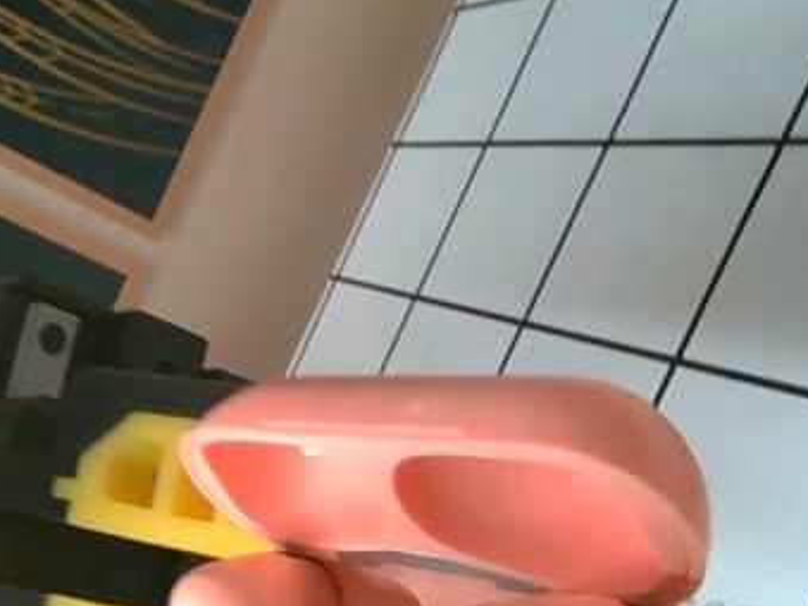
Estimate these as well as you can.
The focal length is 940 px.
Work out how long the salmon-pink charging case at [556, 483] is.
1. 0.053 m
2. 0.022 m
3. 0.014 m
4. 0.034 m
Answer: 1. 0.053 m
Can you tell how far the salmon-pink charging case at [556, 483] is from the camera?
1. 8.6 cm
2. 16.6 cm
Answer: 1. 8.6 cm
